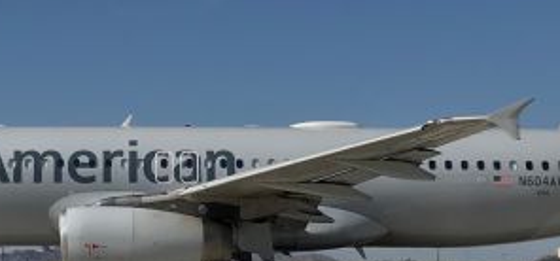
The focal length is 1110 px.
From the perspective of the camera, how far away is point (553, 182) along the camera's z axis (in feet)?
73.5

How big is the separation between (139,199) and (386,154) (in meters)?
4.42

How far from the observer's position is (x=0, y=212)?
21.3m

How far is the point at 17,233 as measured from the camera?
2156 cm

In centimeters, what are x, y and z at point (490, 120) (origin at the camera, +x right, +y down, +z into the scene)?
(324, -16, 1699)

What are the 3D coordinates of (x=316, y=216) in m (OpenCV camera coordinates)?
(0.69, 1.60, 20.64)

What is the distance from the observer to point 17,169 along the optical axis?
69.5 feet

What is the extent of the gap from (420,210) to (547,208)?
106 inches

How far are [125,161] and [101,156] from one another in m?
0.48

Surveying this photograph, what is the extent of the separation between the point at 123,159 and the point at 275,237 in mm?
3293

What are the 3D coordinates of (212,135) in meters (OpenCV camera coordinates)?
(-1.34, 0.10, 22.23)

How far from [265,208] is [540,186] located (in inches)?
242

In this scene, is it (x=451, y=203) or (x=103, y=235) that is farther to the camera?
(x=451, y=203)

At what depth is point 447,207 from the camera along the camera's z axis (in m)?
22.1

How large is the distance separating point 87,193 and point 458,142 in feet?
24.3

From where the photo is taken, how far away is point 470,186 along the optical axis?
2216 centimetres

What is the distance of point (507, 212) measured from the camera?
2247cm

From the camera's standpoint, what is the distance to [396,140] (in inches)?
699

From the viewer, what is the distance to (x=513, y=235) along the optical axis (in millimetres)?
23018

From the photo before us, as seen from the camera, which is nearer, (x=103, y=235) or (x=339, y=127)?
(x=103, y=235)

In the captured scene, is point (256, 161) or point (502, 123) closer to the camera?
point (502, 123)
